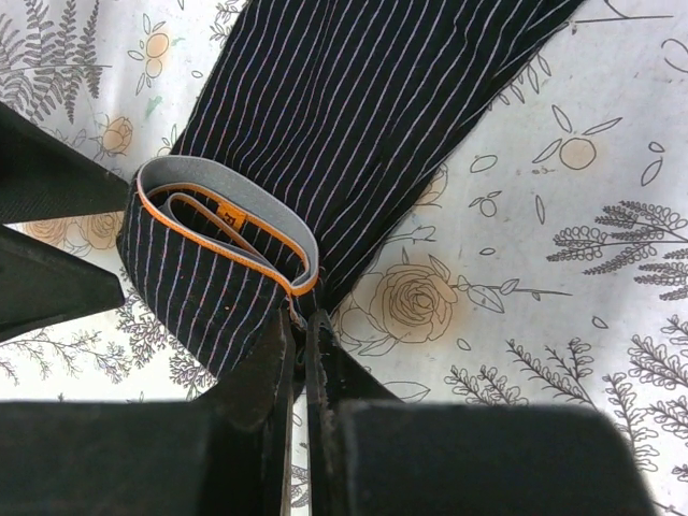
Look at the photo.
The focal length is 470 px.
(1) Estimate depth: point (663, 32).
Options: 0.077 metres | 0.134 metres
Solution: 0.134 metres
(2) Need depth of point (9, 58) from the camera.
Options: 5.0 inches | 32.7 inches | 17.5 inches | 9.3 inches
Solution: 9.3 inches
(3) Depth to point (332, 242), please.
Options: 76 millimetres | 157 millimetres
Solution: 157 millimetres
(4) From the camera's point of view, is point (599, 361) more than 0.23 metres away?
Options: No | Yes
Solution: No
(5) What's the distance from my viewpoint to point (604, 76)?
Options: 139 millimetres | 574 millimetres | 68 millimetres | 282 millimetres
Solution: 139 millimetres
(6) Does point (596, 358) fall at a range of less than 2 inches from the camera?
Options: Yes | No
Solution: No
